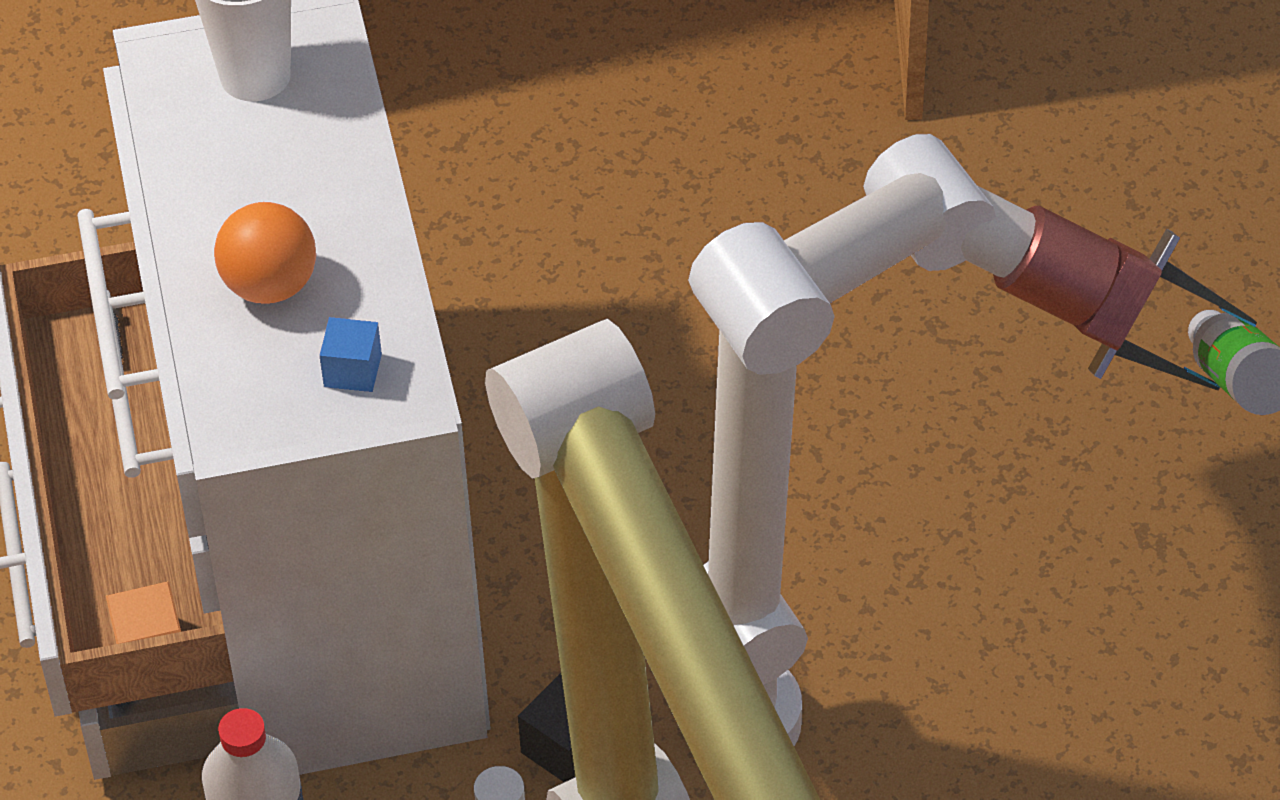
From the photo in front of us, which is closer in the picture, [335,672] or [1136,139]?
[335,672]

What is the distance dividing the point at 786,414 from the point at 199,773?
0.556 meters

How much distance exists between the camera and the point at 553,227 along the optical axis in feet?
9.706

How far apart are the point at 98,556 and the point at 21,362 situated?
0.515 feet

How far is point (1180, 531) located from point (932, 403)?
217 millimetres

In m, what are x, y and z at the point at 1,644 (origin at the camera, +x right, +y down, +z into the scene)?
(-0.466, 0.179, 2.716)

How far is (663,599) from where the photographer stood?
2.084m

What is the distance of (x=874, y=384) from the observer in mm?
2851

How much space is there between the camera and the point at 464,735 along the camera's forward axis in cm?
264.8

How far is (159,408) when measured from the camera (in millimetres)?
2722

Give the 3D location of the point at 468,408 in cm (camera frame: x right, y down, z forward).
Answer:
(-13.1, 0.7, 284.5)

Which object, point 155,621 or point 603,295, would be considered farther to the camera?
point 603,295

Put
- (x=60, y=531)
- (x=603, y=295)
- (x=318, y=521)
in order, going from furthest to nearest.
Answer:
(x=603, y=295)
(x=60, y=531)
(x=318, y=521)

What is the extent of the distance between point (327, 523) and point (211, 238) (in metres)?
0.216

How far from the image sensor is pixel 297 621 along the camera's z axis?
98.39 inches

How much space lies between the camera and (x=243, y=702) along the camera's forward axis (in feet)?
8.390

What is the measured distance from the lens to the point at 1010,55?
3.066 metres

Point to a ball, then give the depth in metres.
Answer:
(265,252), 2.401 metres
